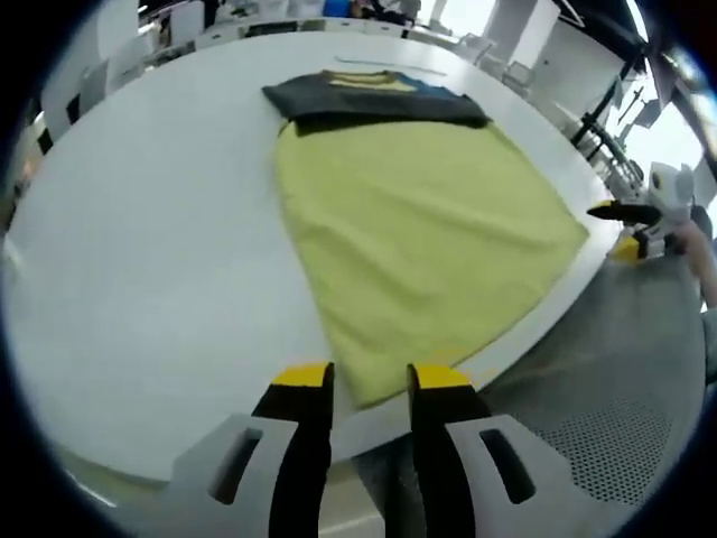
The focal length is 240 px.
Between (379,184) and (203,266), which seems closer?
(203,266)

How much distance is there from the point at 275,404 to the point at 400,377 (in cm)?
7.5

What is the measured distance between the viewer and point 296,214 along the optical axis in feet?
0.526

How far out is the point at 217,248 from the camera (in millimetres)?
140

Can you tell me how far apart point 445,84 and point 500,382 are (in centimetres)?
56.1

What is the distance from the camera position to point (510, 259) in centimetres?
18.2

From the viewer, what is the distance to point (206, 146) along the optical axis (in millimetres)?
185

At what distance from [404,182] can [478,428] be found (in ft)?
0.621

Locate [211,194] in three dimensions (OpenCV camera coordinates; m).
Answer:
(-0.129, -0.057, 0.159)

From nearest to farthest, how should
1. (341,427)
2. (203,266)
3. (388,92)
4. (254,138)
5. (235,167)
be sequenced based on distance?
(341,427), (203,266), (235,167), (254,138), (388,92)

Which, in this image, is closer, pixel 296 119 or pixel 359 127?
pixel 296 119

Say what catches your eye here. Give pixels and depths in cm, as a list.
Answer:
- garment [374,103]: 24.4 cm

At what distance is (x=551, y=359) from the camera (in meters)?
0.153

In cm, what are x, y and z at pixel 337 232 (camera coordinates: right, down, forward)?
(-2.1, -2.1, 16.0)

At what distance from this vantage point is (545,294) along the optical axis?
17.4 cm

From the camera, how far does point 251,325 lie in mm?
123

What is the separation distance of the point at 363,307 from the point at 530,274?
6.18 inches

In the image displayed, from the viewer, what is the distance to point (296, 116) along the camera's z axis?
0.651 feet
